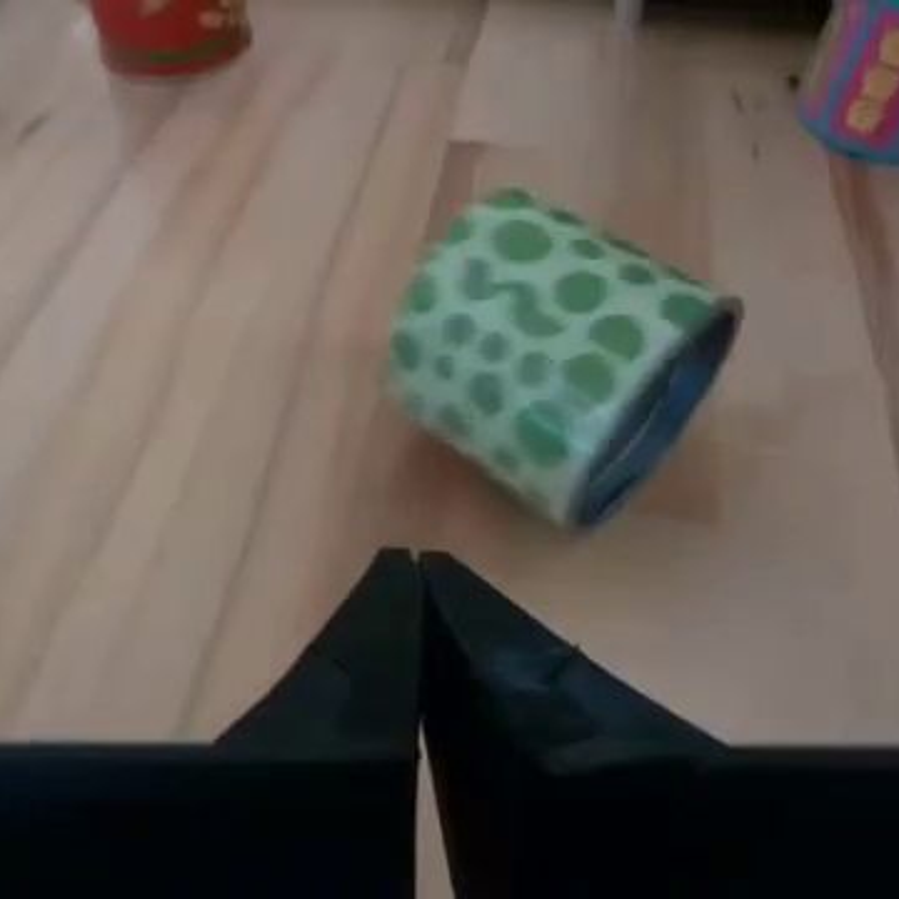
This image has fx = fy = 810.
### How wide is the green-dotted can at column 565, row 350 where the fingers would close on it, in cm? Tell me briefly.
That'd be about 5.9 cm.

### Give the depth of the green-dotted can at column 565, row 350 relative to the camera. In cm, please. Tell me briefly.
The camera is 16.3 cm from the green-dotted can at column 565, row 350.

